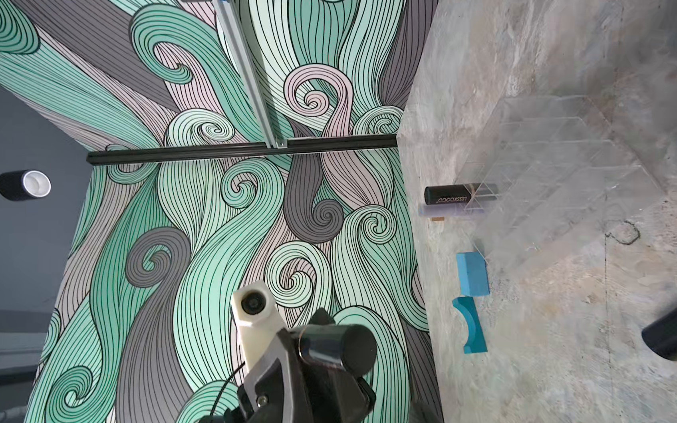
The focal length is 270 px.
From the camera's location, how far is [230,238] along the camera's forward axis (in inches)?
28.87

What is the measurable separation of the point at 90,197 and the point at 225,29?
615mm

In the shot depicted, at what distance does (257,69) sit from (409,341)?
700 mm

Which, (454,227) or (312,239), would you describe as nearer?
(454,227)

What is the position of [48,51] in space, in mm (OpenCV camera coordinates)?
(-568, -291, 528)

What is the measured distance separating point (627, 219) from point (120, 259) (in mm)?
941

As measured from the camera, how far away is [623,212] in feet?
0.63

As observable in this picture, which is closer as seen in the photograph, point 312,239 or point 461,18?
point 461,18

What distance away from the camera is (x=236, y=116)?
71.0 cm

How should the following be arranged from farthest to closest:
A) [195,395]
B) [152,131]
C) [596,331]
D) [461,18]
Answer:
[152,131]
[195,395]
[461,18]
[596,331]

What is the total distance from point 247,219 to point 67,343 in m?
0.50

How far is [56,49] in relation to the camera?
0.53 metres

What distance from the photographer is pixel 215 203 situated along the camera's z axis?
75.9cm

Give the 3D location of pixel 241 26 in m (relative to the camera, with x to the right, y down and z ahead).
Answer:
(-0.182, -0.324, 0.507)

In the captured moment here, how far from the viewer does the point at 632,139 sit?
0.18m

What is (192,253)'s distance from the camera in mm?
717

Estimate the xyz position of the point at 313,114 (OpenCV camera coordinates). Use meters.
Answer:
(-0.068, -0.247, 0.739)

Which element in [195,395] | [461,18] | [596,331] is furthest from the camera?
[195,395]

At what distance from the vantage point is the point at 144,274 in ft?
2.29

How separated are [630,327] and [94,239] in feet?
3.32

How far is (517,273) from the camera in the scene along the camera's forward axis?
30.5 cm

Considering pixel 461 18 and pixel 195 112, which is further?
pixel 195 112

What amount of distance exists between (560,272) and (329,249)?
1.767 ft
